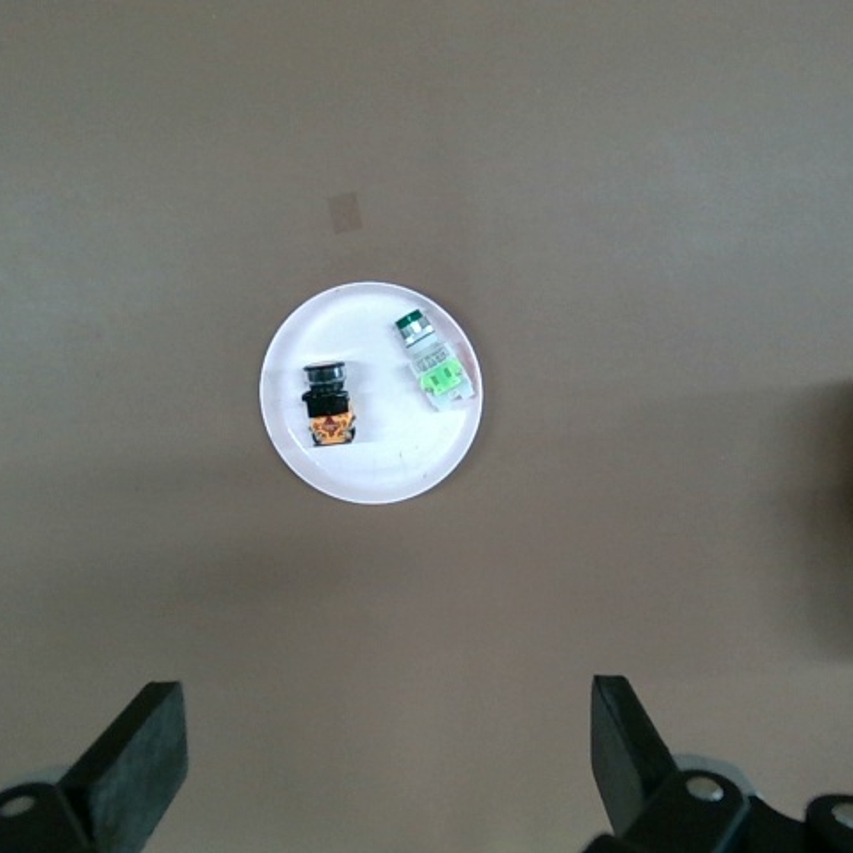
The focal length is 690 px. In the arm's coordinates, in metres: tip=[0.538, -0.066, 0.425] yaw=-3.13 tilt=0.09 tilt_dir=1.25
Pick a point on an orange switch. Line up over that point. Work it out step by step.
Orange switch: pixel (329, 404)
Where the gripper would land: (438, 420)
Error right in the image: about -0.088 m
Error up in the image: about 0.018 m
Image right, in the arm's axes = (cos(yaw), sin(yaw)) = (cos(-3.13), sin(-3.13)) = (-1.000, -0.012)
Image up, in the arm's axes = (-sin(yaw), cos(yaw)) = (0.012, -1.000)
Move = error right * image right + error up * image up = -0.088 * (-1.000, -0.012) + 0.018 * (0.012, -1.000) = (0.088, -0.017) m
Target = tip + move = (0.538, -0.066) + (0.088, -0.017) = (0.626, -0.083) m
Length of the move = sqrt(0.088^2 + (-0.017)^2) = 0.090 m
Already lined up (within 0.02 m)? 0.090 >= 0.02, so no
